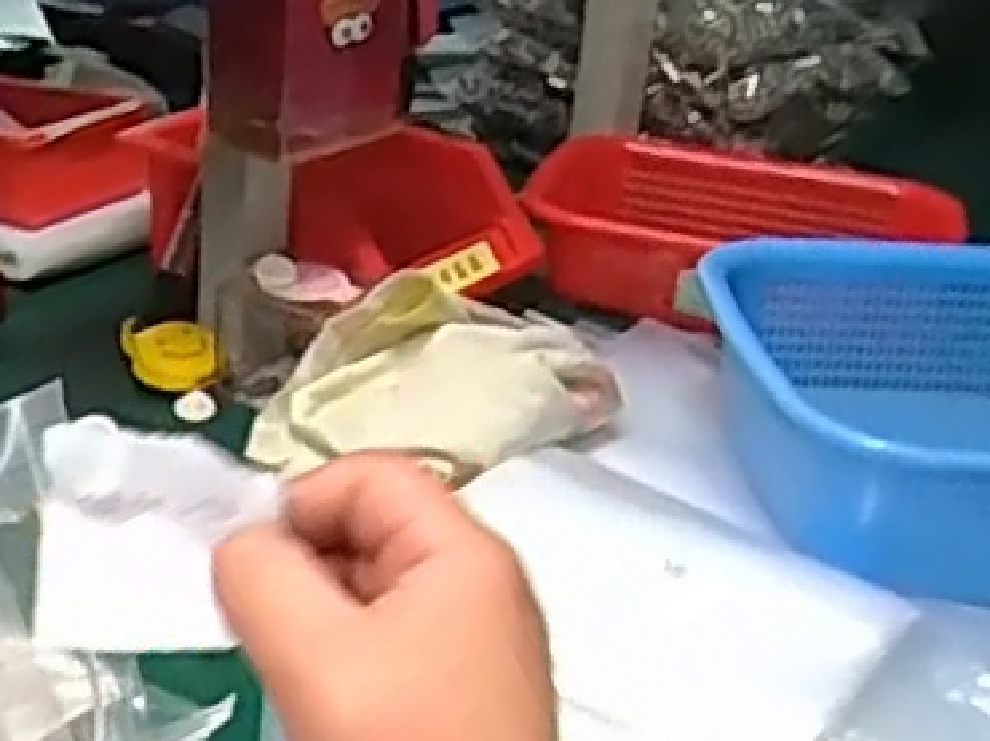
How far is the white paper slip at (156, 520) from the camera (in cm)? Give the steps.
Edges: (39, 513), (278, 512)
True size ≈ 5.7 cm
Size in the image = √((278 − 39)² + (513 − 512)²) = 239 px
Focal length ≈ 1630 px
Distance = focal length × true size ÷ size in the image = 1630 × 5.7 ÷ 239 = 38.9 cm
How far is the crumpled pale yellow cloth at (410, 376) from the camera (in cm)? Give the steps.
Edges: (263, 402), (616, 416)
True size ≈ 14.9 cm
Size in the image = √((616 − 263)² + (416 − 402)²) = 353 px
Distance = focal length × true size ÷ size in the image = 1630 × 14.9 ÷ 353 = 68.8 cm
